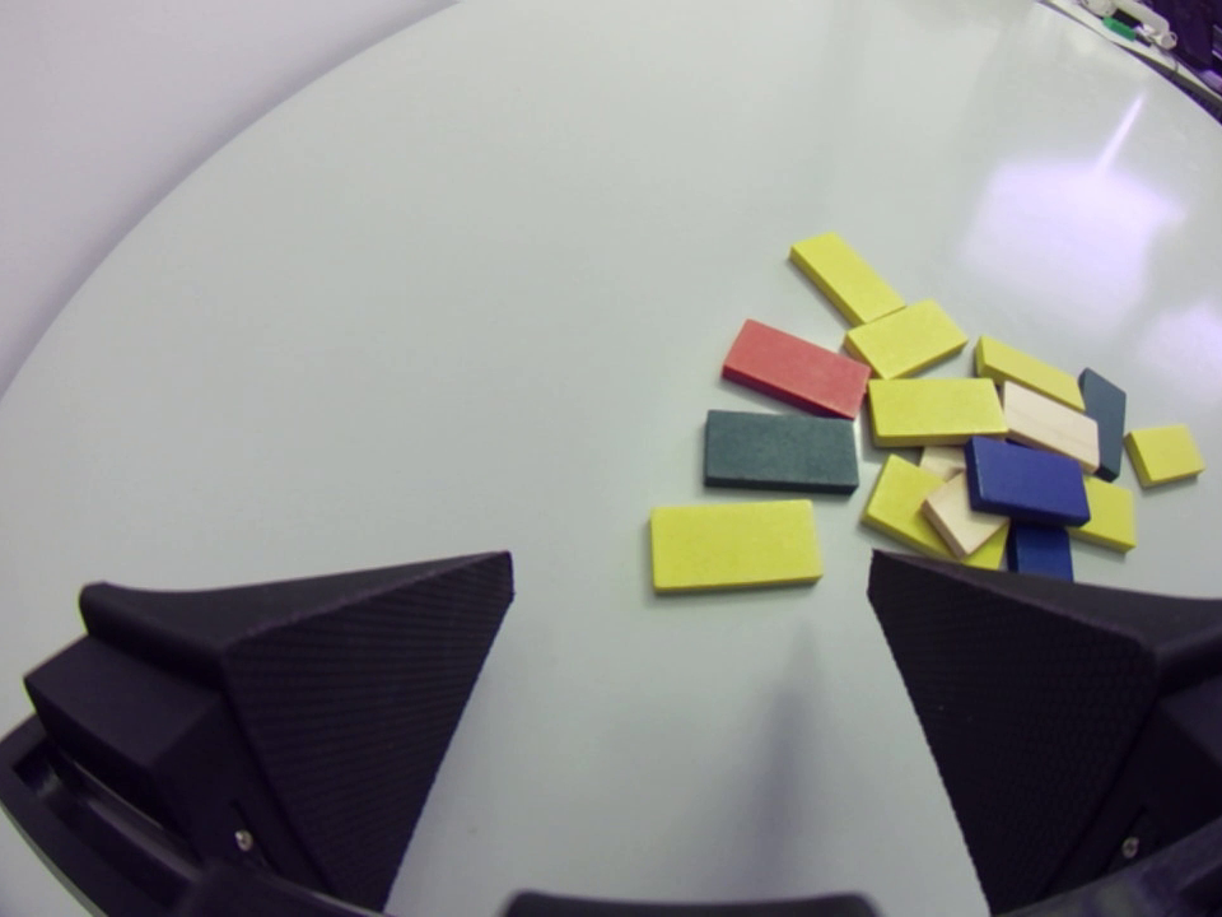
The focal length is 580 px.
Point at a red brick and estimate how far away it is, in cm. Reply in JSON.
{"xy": [796, 367], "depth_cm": 16.9}
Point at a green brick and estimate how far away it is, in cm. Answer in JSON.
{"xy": [782, 451], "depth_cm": 15.4}
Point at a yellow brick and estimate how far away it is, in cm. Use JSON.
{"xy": [736, 543], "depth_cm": 14.0}
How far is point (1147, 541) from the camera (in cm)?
14.8
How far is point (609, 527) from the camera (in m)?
0.145
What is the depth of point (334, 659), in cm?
5.3
